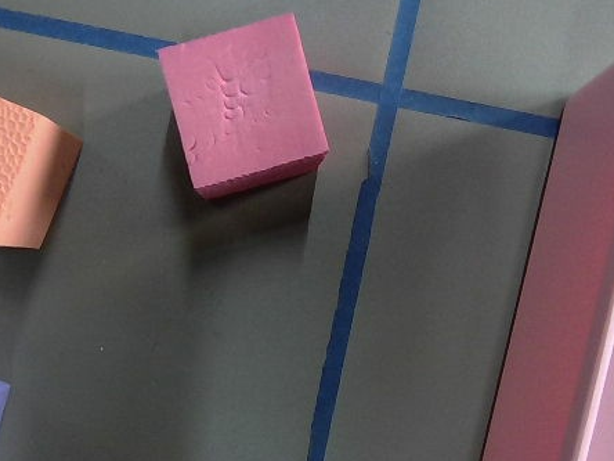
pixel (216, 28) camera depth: 33.0 cm.
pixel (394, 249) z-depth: 33.1 cm.
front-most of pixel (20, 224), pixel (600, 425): Pixel (20, 224).
